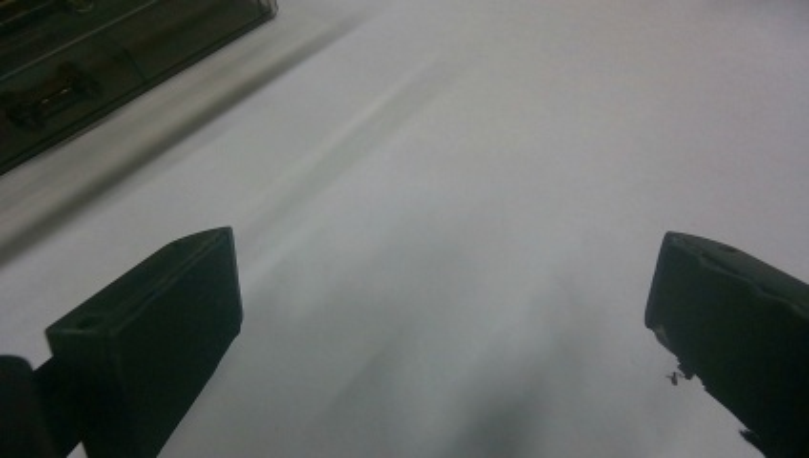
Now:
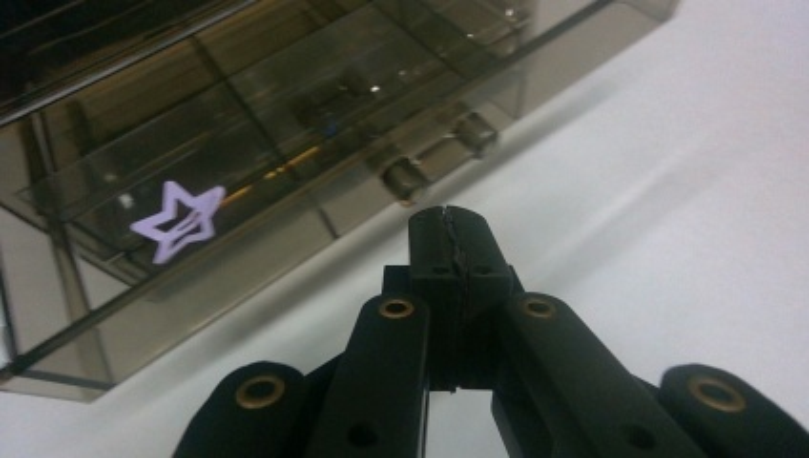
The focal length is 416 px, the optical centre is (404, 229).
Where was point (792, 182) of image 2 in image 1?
[511, 83]
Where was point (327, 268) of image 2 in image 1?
[27, 233]
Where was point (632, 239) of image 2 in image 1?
[371, 149]
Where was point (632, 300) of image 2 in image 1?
[369, 204]
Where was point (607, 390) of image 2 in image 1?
on the gripper
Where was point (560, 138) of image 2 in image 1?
[306, 69]
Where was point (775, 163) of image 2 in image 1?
[498, 69]
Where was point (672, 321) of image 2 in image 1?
[406, 216]
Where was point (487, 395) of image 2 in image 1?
hidden
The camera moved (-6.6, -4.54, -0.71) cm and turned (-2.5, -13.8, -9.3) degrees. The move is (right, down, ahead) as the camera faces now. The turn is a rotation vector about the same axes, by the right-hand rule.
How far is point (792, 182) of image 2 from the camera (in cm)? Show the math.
Match in image 1: (511, 83)
Lens distortion: small
Corrected for the turn = (511, 83) rotated by (2.5, 13.8, 9.3) degrees = (658, 76)
Parallax in x = 658 - 792 = -134 px
Pixels from centre = 658 - 404 = 254 px
Depth = (focal length · move right - pixels from centre · move ahead) / parallax = (416 · (-6.6) - 254 · (-0.71)) / (-134) = (-2745.6 - (-180.34)) / (-134) = -2565.26 / (-134) = 19.1 cm
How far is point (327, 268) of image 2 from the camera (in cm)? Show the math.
Match in image 1: (27, 233)
Lens distortion: small
Corrected for the turn = (27, 233) rotated by (2.5, 13.8, 9.3) degrees = (183, 171)
Parallax in x = 183 - 327 = -144 px
Pixels from centre = 183 - 404 = -221 px
Depth = (focal length · move right - pixels from centre · move ahead) / parallax = (416 · (-6.6) - (-221) · (-0.71)) / (-144) = (-2745.6 - 156.91) / (-144) = -2902.51 / (-144) = 20.2 cm
